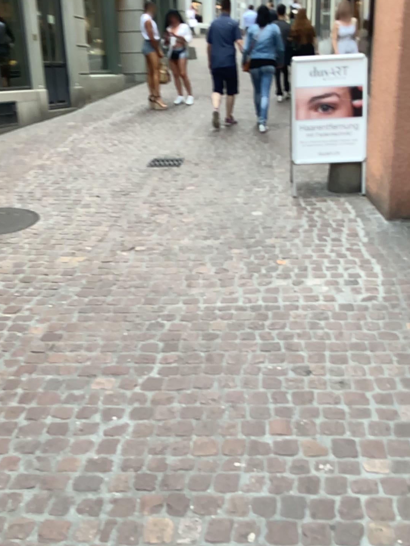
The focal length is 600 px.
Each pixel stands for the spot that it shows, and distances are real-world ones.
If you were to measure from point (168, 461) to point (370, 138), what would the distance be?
332cm

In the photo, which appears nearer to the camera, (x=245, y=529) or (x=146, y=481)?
(x=245, y=529)

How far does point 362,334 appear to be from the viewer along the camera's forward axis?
299cm

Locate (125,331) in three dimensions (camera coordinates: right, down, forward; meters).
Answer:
(-0.41, 0.31, 3.17)

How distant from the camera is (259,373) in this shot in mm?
2737

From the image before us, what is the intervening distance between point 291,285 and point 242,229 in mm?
1076

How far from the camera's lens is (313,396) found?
2.55 m

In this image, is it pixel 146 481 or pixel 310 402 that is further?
pixel 310 402

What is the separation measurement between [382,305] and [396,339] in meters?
0.36

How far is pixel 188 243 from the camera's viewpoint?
14.1 ft

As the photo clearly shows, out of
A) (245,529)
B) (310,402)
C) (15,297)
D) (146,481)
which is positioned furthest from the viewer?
(15,297)

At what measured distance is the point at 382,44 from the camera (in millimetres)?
4337

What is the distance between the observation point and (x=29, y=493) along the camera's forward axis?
2.13m

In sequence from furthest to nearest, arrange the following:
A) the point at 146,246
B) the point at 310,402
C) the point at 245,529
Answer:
the point at 146,246 > the point at 310,402 > the point at 245,529

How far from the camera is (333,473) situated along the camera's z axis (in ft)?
6.99

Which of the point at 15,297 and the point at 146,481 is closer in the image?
the point at 146,481

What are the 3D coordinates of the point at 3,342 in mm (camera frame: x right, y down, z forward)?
(-1037, 360, 3141)

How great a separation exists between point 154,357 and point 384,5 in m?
3.09

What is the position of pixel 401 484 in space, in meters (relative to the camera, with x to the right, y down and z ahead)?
(0.68, 0.74, 2.06)

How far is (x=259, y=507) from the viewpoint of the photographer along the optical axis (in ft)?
6.60

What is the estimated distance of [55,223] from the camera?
4863 millimetres

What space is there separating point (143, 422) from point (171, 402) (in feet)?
0.54

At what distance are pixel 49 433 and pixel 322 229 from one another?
2.64 meters
